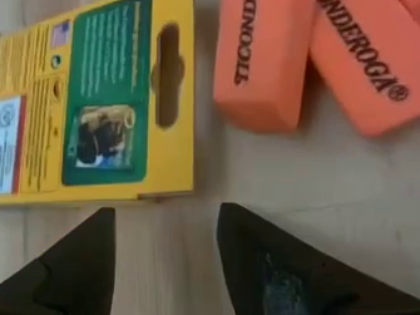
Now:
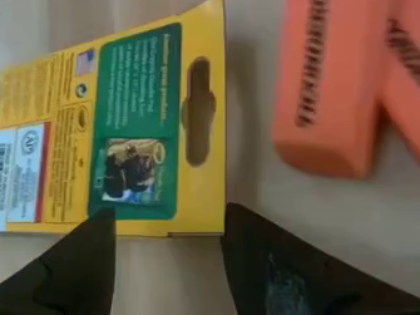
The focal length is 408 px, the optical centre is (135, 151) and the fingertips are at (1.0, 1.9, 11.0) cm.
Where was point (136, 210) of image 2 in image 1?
[107, 174]
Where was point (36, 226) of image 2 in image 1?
[13, 197]
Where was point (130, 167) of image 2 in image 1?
[102, 133]
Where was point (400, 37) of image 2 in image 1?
out of view
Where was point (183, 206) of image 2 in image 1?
[152, 168]
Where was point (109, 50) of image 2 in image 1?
[83, 21]
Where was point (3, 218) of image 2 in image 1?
out of view
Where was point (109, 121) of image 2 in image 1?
[83, 90]
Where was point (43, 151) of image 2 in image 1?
[19, 123]
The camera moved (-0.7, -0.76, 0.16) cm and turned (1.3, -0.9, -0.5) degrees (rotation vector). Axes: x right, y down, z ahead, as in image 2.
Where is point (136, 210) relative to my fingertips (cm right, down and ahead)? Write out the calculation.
Same point in image 1: (107, 174)
Lens distortion: small
Without the rotation = (107, 174) rotated by (-1.3, 0.9, 0.5) degrees = (113, 183)
Shift in y = 183 - 210 = -27 px
Pixels from centre = 183 - 151 = 32 px
Depth = (focal length * move down - pixels from centre * move ahead) / shift = (408 * (-0.76) - 32 * 0.16) / (-27) = (-310.08 - 5.12) / (-27) = -315.2 / (-27) = 11.7 cm
Right of the camera = (x - centre x) * depth / focal length = (136 - 135) * 11.7 / 408 = 0.0 cm
Down from the camera = (y - centre y) * depth / focal length = (210 - 151) * 11.7 / 408 = 1.7 cm
Offset = (right, down, depth) - fingertips = (0.0, 1.7, 11.7) - (1.0, 1.9, 11.0) = (-1.0, -0.2, 0.7) cm
If I closed now, would that point be between the fingertips? maybe
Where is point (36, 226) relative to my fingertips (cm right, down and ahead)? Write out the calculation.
Same point in image 1: (13, 197)
Lens distortion: small
Without the rotation = (13, 197) rotated by (-1.3, 0.9, 0.5) degrees = (19, 205)
Shift in y = 205 - 226 = -21 px
Pixels from centre = 205 - 151 = 54 px
Depth = (focal length * move down - pixels from centre * move ahead) / shift = (408 * (-0.76) - 54 * 0.16) / (-21) = (-310.08 - 8.64) / (-21) = -318.72 / (-21) = 15.2 cm
Right of the camera = (x - centre x) * depth / focal length = (36 - 135) * 15.2 / 408 = -3.7 cm
Down from the camera = (y - centre y) * depth / focal length = (226 - 151) * 15.2 / 408 = 2.8 cm
Offset = (right, down, depth) - fingertips = (-3.7, 2.8, 15.2) - (1.0, 1.9, 11.0) = (-4.7, 0.9, 4.2) cm
If I closed now, would that point be between the fingertips? no
